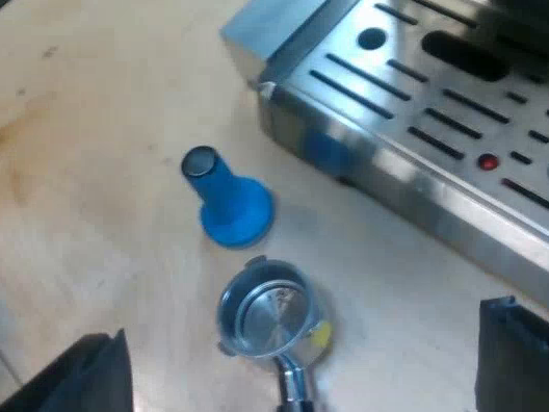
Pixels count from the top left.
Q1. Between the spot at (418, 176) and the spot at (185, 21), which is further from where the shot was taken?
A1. The spot at (185, 21).

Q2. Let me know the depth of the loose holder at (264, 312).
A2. 0.373 m.

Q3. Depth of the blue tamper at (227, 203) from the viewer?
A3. 0.393 m.

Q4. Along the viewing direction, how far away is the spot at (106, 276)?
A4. 0.448 m.

